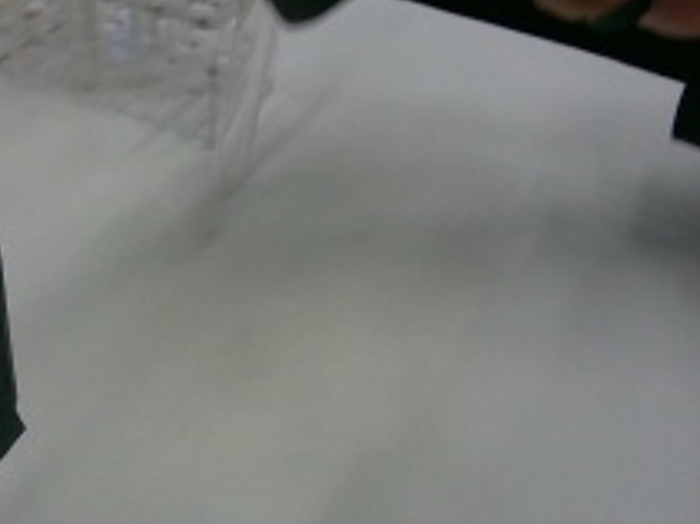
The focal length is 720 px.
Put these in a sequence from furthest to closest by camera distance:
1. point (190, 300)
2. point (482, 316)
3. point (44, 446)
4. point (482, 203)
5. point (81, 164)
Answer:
point (482, 203)
point (81, 164)
point (482, 316)
point (190, 300)
point (44, 446)

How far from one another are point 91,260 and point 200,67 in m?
0.12

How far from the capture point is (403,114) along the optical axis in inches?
17.30

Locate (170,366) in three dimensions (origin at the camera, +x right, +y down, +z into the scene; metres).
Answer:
(-0.068, 0.039, 0.267)

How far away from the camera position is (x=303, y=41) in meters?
0.50

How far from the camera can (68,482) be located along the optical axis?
0.740ft

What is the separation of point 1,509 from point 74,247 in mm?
124

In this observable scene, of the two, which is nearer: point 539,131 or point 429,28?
point 539,131

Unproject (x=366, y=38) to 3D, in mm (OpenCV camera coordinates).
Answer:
(11, -160, 514)

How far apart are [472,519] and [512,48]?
15.33 inches

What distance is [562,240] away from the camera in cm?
36.6

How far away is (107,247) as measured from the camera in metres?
0.31

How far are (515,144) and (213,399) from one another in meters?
0.26

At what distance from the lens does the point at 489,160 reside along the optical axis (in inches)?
16.31

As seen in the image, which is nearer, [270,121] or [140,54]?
[140,54]

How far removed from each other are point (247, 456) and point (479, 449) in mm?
83

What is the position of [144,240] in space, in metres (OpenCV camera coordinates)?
(-0.093, -0.010, 0.317)

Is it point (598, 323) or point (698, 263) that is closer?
point (598, 323)

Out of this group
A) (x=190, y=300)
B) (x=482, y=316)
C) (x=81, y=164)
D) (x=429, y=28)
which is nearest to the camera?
(x=190, y=300)

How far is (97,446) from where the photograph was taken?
0.24 m

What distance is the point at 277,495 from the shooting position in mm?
236

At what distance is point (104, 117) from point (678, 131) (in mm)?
346

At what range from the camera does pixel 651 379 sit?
0.30 m
